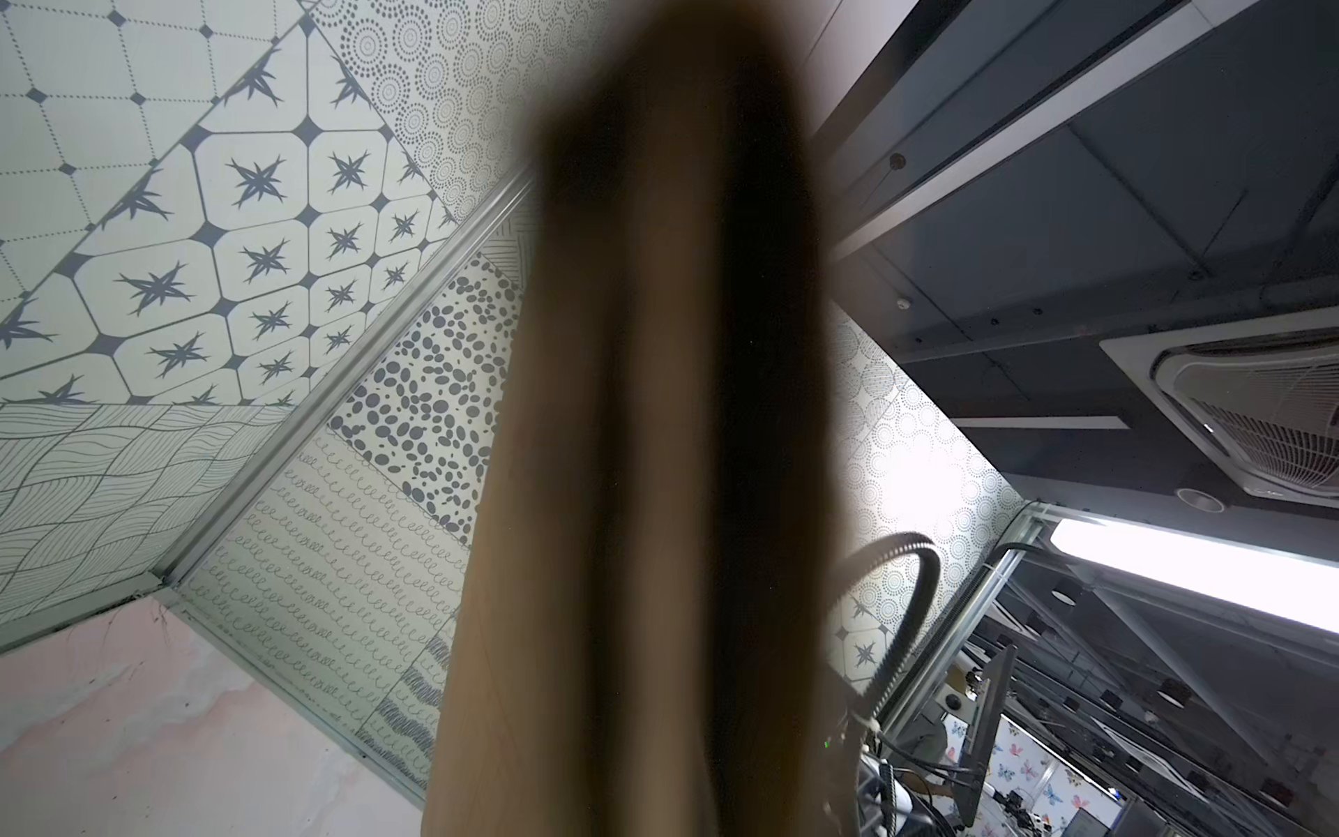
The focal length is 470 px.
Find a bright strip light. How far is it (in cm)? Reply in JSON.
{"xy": [1123, 550], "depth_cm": 67.4}
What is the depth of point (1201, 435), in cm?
196.6
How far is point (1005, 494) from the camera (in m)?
0.858
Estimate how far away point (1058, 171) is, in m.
2.364
